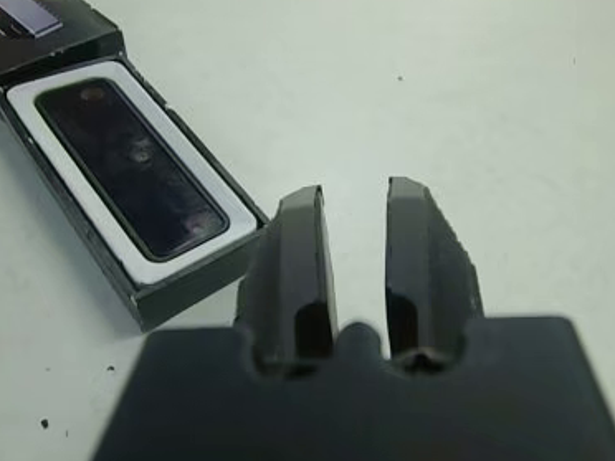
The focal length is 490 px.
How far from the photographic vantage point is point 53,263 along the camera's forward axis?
182 millimetres

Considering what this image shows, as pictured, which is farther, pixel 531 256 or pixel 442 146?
pixel 442 146

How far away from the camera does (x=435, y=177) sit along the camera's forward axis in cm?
22.7

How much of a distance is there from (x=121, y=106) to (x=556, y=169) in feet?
0.67

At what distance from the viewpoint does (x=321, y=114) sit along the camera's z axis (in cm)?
24.4

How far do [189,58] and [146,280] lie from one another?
0.474 ft

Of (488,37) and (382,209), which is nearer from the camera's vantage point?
(382,209)

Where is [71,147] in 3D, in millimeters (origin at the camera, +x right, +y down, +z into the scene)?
(-82, -29, 182)

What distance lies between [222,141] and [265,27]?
9.7cm

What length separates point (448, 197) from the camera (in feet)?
0.72

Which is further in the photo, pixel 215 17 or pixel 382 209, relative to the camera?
pixel 215 17

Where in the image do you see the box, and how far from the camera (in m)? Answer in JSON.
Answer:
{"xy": [71, 197], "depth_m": 0.171}

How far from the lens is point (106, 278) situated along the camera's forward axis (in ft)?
0.59

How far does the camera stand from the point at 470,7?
0.33m

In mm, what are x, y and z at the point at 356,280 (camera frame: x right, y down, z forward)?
(19, 19, 189)

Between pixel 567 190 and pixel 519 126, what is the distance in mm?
48

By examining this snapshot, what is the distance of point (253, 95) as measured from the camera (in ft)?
0.81

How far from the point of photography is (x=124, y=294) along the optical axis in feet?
0.53
